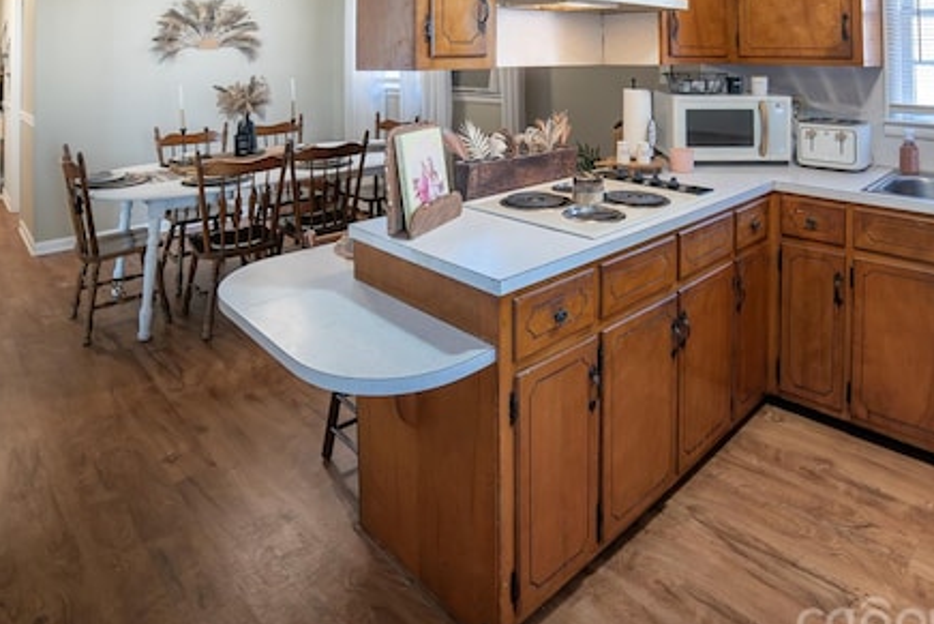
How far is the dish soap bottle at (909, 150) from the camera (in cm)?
283.8
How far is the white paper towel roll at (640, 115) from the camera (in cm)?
292.2
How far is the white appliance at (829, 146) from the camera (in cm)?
289.1
